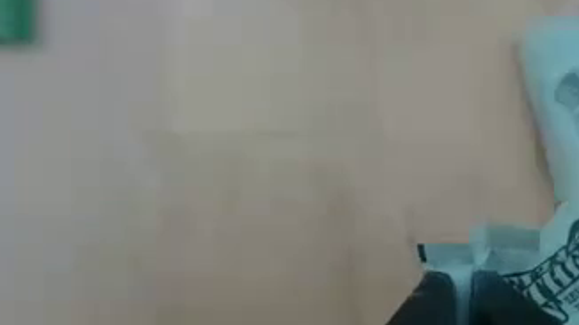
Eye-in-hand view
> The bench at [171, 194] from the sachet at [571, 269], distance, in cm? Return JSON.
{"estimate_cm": 10.1}
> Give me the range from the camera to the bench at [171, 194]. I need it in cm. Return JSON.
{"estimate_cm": 14.5}
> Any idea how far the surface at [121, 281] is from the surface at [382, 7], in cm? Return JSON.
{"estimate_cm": 9.4}
